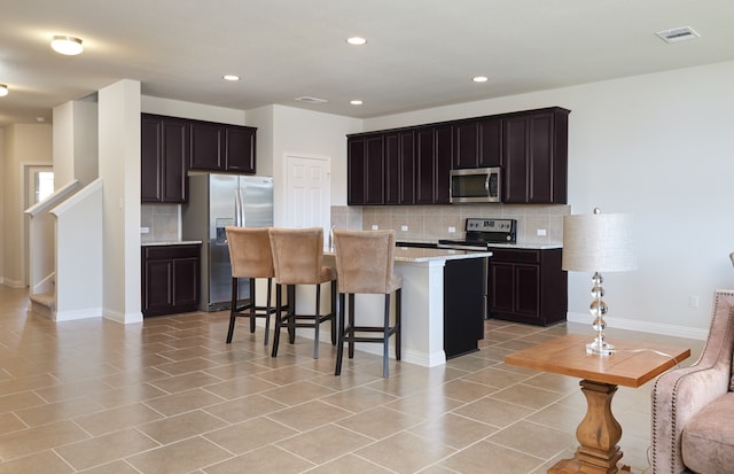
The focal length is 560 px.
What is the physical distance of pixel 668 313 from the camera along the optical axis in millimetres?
5953

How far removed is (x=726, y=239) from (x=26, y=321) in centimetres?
761

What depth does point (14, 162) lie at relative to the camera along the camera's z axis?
9.78m

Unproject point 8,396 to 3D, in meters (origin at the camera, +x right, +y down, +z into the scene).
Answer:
(-2.42, 1.08, 3.80)

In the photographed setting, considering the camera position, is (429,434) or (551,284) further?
(551,284)

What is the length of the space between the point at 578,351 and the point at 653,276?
3983 millimetres

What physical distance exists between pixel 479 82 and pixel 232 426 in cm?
478

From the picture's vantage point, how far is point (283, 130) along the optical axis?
797cm

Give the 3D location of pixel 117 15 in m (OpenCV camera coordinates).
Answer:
(-1.93, -1.71, 4.36)

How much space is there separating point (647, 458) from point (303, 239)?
2901 millimetres

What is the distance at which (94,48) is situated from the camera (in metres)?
5.25

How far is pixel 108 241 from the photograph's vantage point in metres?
6.86

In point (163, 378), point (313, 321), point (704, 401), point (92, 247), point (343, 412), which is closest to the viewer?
point (704, 401)

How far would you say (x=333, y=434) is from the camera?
3.14 metres

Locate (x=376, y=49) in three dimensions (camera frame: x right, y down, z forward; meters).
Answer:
(0.09, -1.74, 5.22)

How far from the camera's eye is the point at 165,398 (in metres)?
3.74

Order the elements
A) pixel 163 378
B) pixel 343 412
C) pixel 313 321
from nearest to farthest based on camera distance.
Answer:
pixel 343 412 → pixel 163 378 → pixel 313 321

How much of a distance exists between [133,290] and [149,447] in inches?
155

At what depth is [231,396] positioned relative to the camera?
12.5ft

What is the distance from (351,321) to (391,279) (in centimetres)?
49

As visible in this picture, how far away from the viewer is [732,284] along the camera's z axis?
5543 mm

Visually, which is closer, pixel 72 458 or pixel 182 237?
pixel 72 458
